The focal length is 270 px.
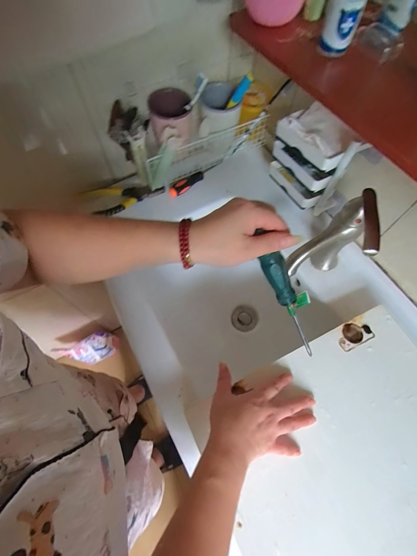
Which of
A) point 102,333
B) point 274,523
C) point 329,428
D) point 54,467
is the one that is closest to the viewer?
point 54,467

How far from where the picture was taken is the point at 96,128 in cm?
54.4

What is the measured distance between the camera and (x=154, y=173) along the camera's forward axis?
48.9 cm

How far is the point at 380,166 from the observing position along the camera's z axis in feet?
1.345

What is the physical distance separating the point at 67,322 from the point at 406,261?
110.1 centimetres

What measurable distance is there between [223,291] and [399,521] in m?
0.441

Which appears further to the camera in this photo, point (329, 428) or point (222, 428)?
point (329, 428)

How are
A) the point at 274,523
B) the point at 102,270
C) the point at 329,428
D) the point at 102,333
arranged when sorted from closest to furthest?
1. the point at 102,270
2. the point at 274,523
3. the point at 329,428
4. the point at 102,333

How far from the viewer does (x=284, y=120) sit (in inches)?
17.26

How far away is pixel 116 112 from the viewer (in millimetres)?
482

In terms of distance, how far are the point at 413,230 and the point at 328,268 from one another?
150 mm

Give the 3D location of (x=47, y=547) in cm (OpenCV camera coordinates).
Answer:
(-10.5, 17.6, 17.3)

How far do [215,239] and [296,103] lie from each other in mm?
403

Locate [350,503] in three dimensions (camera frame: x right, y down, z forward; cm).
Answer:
(18.5, 29.3, 34.4)

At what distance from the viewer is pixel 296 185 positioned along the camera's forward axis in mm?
528

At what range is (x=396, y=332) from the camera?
1.458 feet

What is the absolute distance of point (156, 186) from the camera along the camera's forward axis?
0.518 meters

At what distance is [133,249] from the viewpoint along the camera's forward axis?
28.0cm

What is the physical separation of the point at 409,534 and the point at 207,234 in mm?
447

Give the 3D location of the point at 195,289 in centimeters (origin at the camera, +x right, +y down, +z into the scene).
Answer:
(-2.8, 2.5, 58.8)

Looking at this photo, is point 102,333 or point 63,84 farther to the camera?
point 102,333

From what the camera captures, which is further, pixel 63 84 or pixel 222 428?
pixel 63 84

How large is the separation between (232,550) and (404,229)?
51.8cm
